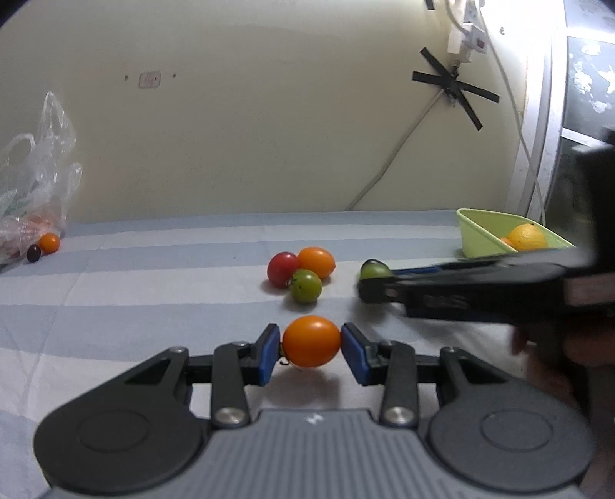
The spot at (336, 66) appears at a camera distance of 36.5 cm.
The spot at (198, 166) appears at a camera distance of 39.1 cm.
The orange cherry tomato at (311, 340) appears at a camera distance of 13.2 cm.
The light green bin at (476, 233) appears at a camera distance of 29.2 cm.
The spot at (301, 61) appears at a camera distance of 35.0 cm.
